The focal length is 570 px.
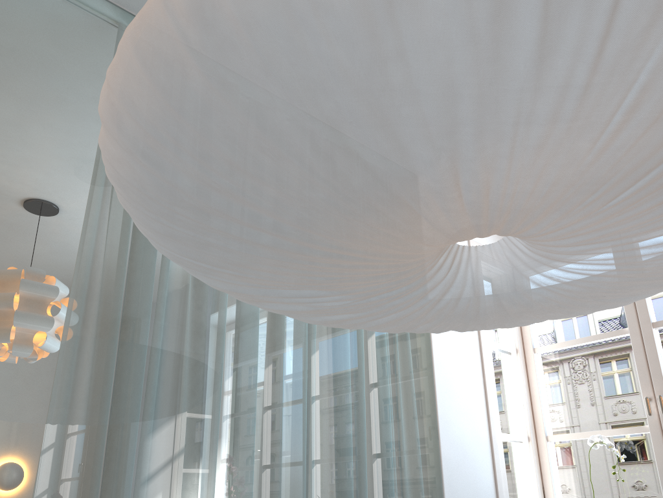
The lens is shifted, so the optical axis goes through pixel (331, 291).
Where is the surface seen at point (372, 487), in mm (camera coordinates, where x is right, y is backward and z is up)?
(171, -2380, -810)

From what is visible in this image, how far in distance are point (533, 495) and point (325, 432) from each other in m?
19.6

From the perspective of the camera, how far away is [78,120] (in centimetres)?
190

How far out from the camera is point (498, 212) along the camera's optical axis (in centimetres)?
89

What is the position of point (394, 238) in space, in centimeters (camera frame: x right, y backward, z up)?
(11, -98, 9)

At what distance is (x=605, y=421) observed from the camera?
188ft

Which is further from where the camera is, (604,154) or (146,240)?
(146,240)

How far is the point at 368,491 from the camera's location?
2.35 m

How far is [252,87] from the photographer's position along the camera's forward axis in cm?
73

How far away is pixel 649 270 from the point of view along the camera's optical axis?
113cm

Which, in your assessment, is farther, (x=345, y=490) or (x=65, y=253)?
(x=345, y=490)

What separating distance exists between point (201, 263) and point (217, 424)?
0.93 m

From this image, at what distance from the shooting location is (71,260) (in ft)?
5.78

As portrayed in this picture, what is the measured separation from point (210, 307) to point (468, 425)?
159cm

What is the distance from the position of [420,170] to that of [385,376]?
1.91 metres

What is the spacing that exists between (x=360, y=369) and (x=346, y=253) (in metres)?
1.55

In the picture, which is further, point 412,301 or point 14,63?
point 14,63

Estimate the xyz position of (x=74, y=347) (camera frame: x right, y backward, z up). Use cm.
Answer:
(-76, -170, -16)

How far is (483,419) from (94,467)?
6.85 feet

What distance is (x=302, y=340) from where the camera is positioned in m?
2.33

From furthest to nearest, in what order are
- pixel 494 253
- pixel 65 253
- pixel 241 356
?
pixel 241 356 → pixel 65 253 → pixel 494 253

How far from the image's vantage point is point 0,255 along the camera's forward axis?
1.62 meters

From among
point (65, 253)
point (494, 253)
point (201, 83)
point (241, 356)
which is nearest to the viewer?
point (201, 83)
